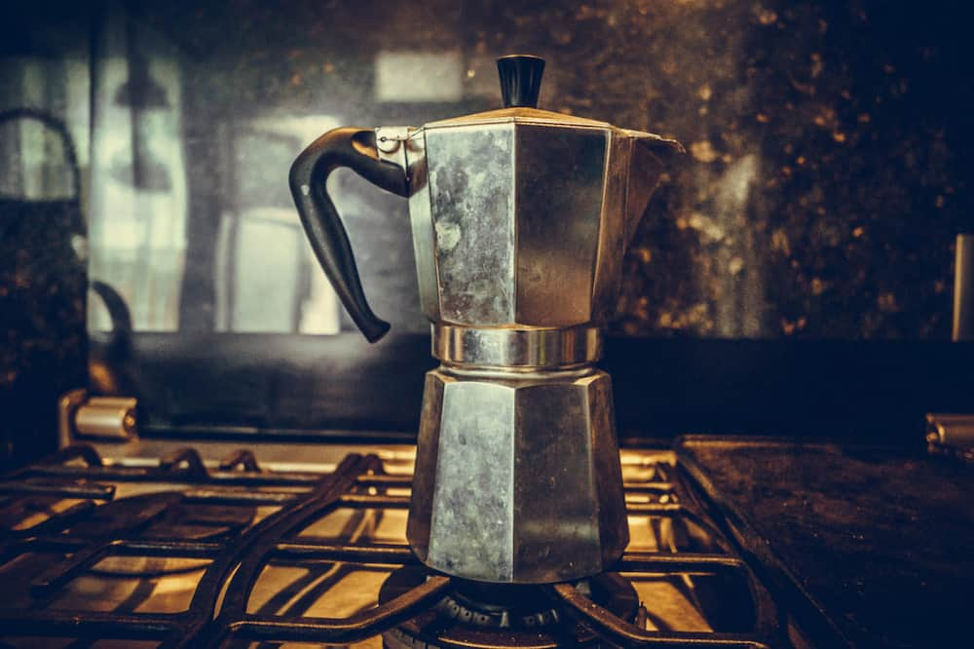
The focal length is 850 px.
Query: From end to end, how long is the metal rim band?
a) 10 centimeters
b) 7 centimeters
Result: b)
Query: Which measures more along its longest side: the metal coffee pot or the stove burner cap?
a) the stove burner cap
b) the metal coffee pot
Result: b)
Query: Give an estimate of the distance between the stove burner cap seen at (500, 613) and the black handle seen at (328, 218).
a) 4 centimeters
b) 8 centimeters
c) 17 centimeters
Result: c)
Query: How big is the black handle seen at (328, 218) along its longest side?
a) 30 centimeters
b) 55 centimeters
c) 9 centimeters
d) 16 centimeters
Result: c)
Query: Any idea how wide the pot lower chamber is?
a) 16 centimeters
b) 10 centimeters
Result: b)
